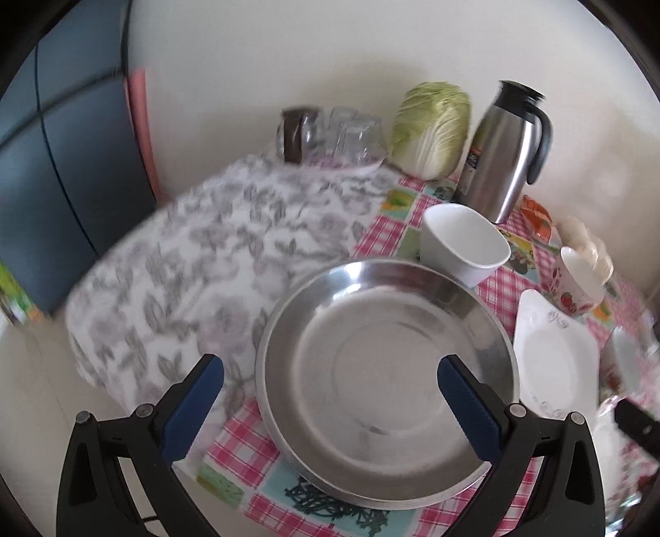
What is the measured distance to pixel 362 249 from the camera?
0.320 metres

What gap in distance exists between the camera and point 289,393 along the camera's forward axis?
0.194 metres

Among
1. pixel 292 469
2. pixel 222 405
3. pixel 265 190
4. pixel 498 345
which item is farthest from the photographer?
pixel 265 190

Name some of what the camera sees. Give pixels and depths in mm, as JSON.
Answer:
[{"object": "leaf-patterned cloth", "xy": [186, 264], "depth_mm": 287}]

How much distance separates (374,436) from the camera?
178 mm

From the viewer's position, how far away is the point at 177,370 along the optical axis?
0.200 m

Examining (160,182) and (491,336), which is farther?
(160,182)

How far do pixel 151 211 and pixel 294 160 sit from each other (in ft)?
3.344

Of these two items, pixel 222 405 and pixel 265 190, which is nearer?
pixel 222 405

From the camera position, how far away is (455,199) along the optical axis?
17.50 inches

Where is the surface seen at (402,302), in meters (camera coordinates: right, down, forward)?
(0.080, 0.020, 0.268)

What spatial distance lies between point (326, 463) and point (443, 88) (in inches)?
21.68

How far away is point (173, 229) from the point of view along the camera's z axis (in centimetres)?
33.1

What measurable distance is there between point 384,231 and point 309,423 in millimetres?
267

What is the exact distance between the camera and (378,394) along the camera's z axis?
0.664ft

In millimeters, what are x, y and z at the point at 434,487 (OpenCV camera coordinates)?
(77, 148, 128)

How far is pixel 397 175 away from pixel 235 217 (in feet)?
1.096

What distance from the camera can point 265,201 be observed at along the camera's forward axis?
382mm
